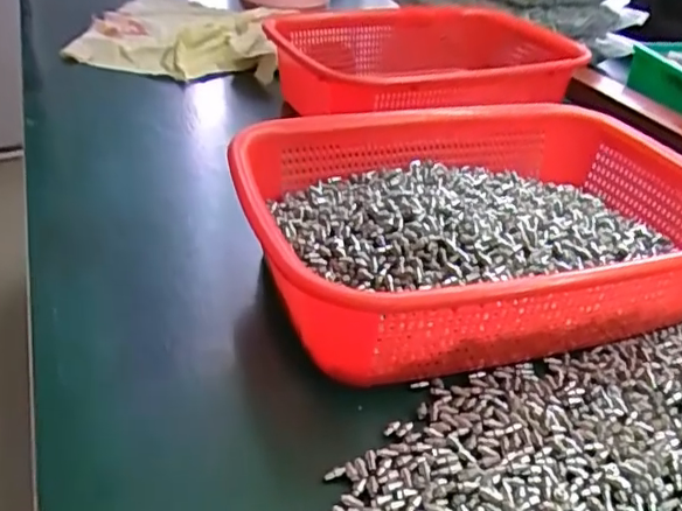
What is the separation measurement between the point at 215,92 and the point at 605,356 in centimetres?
53.5

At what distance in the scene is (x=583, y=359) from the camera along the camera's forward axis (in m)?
0.367

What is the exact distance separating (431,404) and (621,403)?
3.89 inches

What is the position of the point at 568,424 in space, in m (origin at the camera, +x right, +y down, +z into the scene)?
(0.111, 0.083, 0.326)

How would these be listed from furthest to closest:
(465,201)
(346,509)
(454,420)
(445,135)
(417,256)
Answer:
1. (445,135)
2. (465,201)
3. (417,256)
4. (454,420)
5. (346,509)

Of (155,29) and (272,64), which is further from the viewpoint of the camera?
(155,29)

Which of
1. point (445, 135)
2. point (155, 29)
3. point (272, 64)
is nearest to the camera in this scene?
point (445, 135)

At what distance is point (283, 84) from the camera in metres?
0.748

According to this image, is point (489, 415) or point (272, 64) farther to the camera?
point (272, 64)

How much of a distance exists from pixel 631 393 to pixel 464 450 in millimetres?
102

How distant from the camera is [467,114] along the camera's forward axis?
0.491 meters

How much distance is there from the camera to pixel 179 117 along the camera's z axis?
599 millimetres

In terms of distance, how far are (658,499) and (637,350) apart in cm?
10.1

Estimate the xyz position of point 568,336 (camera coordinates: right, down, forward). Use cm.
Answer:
(12.3, 4.4, 36.1)

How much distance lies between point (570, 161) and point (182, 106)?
0.346 meters

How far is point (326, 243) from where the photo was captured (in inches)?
15.34

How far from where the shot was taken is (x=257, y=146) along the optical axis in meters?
0.434

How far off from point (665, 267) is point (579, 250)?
0.247 ft

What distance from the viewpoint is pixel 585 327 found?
0.361 metres

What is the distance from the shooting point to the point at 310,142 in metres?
0.453

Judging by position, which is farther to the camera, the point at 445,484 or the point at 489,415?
the point at 489,415

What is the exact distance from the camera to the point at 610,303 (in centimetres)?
35.5

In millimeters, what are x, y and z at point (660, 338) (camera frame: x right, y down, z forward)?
(186, 49, 386)
